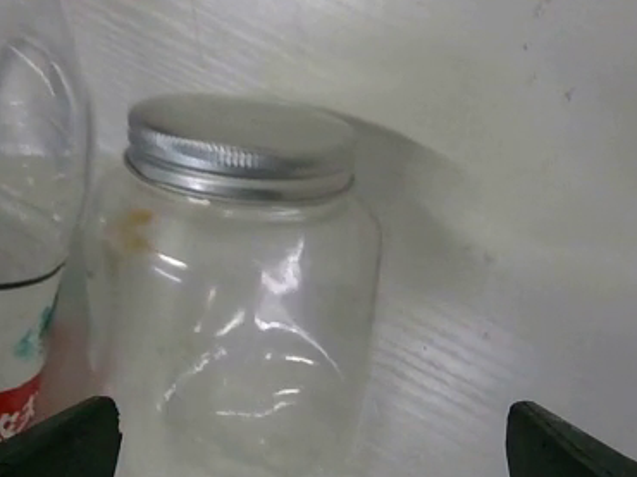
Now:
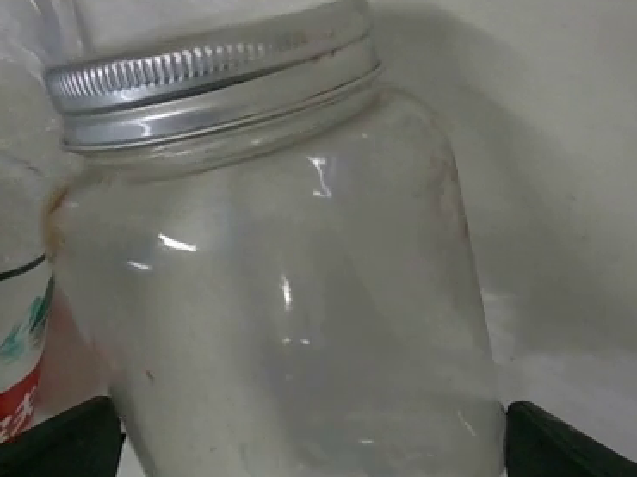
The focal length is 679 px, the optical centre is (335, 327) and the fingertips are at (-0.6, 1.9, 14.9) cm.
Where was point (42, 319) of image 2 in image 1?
[47, 330]
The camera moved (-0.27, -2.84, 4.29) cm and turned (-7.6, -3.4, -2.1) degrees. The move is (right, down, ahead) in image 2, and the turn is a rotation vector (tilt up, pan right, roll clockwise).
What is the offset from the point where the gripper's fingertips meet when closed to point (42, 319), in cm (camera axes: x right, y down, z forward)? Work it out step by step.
Same point in image 1: (47, 330)
Lens distortion: small
With the camera's turn undone = (47, 330) rotated by (7.6, 3.4, 2.1) degrees = (93, 231)
Parallax in y = 231 - 319 = -88 px
Pixels from centre = 231 - 327 = -96 px
Depth = (focal length × move down - pixels from centre × move ahead) / parallax = (679 × (-2.84) - (-96) × 4.29) / (-88) = (-1928.36 - (-411.84)) / (-88) = -1516.52 / (-88) = 17.2 cm
Right of the camera = (x - centre x) × depth / focal length = (42 - 335) × 17.2 / 679 = -7.4 cm
Down from the camera = (y - centre y) × depth / focal length = (319 - 327) × 17.2 / 679 = -0.2 cm
From the fingertips = (right, down, depth) - fingertips = (-7.4, -0.2, 17.2) - (-0.6, 1.9, 14.9) = (-6.8, -2.1, 2.3) cm
Would the fingertips close on that exact spot? no
